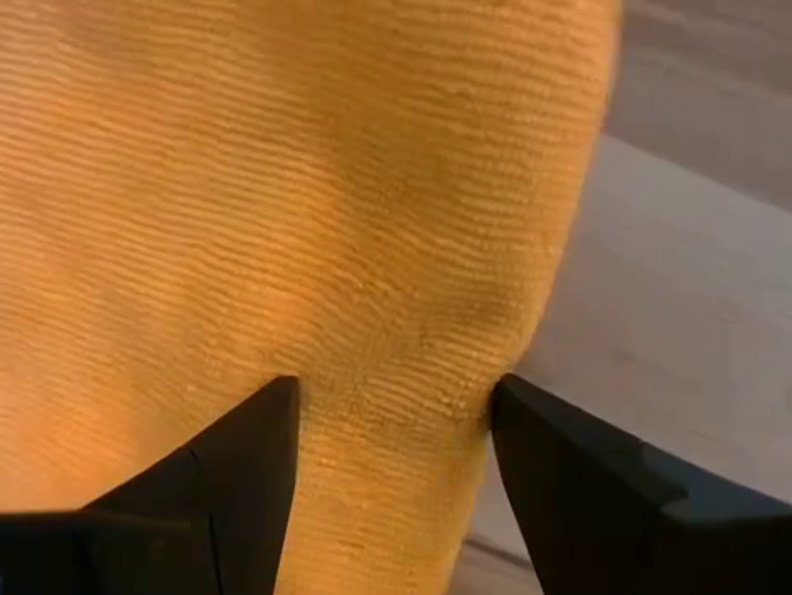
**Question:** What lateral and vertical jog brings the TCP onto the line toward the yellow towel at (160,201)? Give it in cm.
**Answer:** 5.0 left, 3.6 up

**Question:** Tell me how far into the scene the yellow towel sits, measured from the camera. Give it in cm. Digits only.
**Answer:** 11.5

